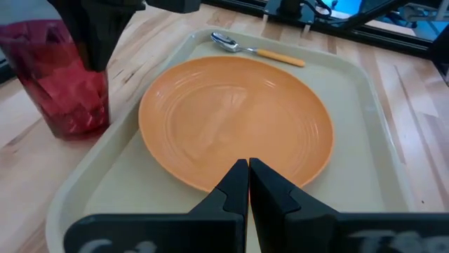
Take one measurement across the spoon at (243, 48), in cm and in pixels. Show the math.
Real size ≈ 17.7 cm
Edge pixels: (211, 38), (296, 66)
Size in pixels = sqrt((296 - 211)^2 + (66 - 38)^2) = 89 px
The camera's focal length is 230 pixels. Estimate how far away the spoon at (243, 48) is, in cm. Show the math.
Distance = focal length * real size / size in pixels = 230 * 17.7 / 89 = 45.7 cm
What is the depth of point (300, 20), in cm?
55.2
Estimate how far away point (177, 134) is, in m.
0.28
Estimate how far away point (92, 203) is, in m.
0.23
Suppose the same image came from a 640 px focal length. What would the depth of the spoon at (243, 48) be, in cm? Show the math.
Distance = focal length * real size / size in pixels = 640 * 17.7 / 89 = 127.3 cm
